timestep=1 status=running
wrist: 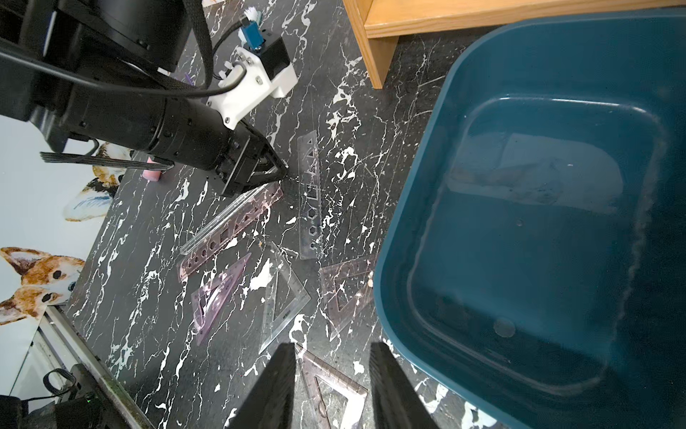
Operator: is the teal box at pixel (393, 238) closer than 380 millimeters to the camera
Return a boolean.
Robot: True
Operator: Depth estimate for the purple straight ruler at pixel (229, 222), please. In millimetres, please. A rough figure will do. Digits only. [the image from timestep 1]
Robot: 353
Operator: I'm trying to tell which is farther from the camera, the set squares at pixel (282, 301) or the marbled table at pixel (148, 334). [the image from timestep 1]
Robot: marbled table
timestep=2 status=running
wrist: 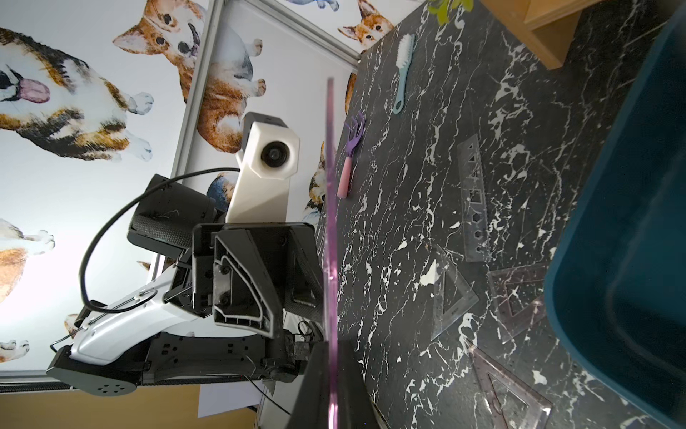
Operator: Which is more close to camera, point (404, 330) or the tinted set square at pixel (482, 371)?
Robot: tinted set square at pixel (482, 371)
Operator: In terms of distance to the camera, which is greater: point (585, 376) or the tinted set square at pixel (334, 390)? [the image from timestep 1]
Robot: tinted set square at pixel (334, 390)
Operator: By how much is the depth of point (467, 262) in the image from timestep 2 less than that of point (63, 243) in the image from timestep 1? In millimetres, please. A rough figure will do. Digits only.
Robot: 227
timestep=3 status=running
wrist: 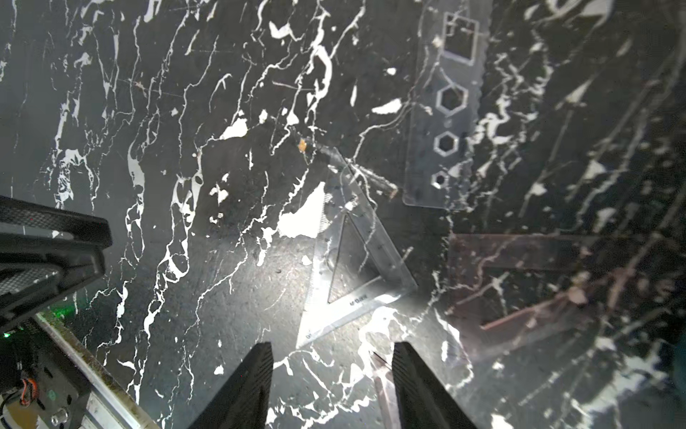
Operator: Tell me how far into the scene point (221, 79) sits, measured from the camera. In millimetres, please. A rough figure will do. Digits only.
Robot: 164
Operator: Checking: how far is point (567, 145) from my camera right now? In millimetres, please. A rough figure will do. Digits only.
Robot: 111
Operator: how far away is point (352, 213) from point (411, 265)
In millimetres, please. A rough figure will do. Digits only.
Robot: 43
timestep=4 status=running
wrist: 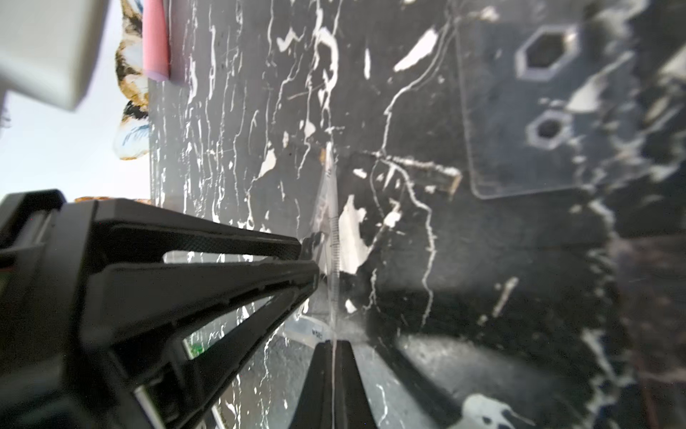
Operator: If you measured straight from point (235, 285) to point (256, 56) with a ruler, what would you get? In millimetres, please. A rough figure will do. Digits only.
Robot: 139
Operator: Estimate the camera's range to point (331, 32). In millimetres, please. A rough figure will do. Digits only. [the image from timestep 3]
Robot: 139
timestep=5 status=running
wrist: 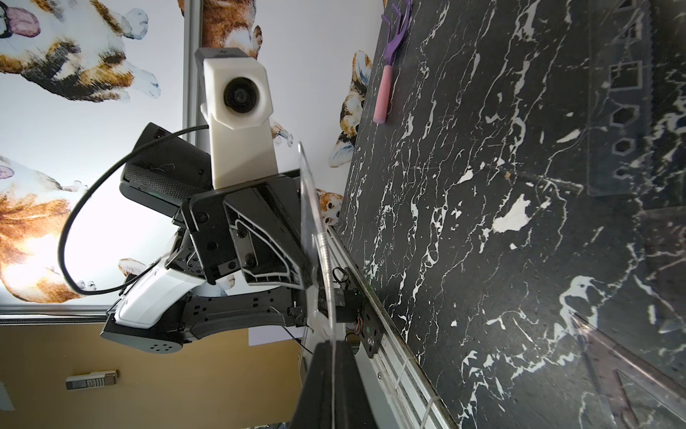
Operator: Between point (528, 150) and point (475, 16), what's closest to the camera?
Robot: point (528, 150)
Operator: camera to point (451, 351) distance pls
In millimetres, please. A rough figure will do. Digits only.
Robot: 287
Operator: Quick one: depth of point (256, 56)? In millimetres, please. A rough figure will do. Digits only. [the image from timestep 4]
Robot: 155
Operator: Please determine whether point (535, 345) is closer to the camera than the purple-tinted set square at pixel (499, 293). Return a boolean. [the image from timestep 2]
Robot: True
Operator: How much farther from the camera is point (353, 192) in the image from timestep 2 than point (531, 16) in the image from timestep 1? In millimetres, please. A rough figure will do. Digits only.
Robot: 433
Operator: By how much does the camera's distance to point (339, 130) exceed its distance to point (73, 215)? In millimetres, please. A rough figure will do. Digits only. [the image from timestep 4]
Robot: 34
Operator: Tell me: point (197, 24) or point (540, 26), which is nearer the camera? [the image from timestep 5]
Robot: point (540, 26)
